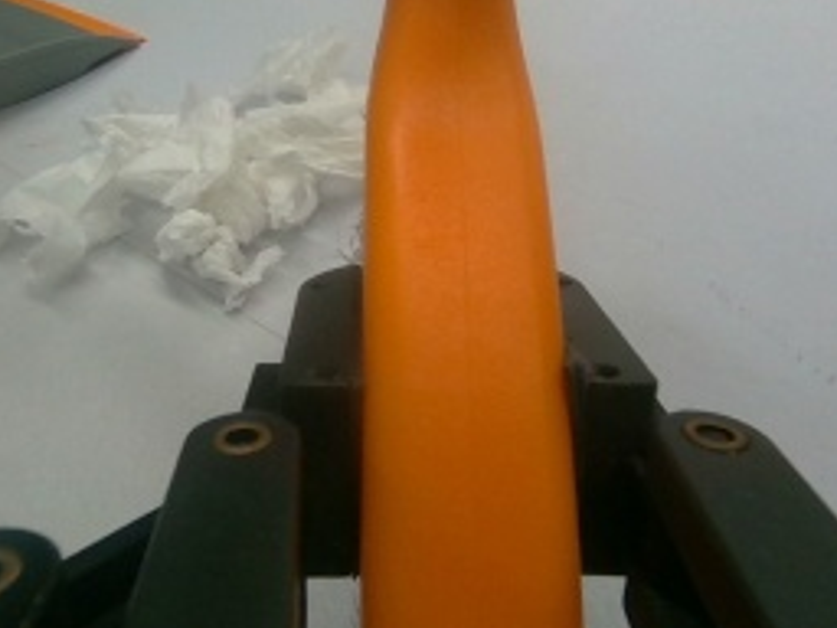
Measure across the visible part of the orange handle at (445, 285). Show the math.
Real size ≈ 2.1 cm
Endpoints: (368, 288), (554, 282)
Size in pixels = √((554 - 368)² + (288 - 282)²) = 186 px
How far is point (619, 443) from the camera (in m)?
0.076
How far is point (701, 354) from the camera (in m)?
0.198
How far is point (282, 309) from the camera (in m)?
0.237
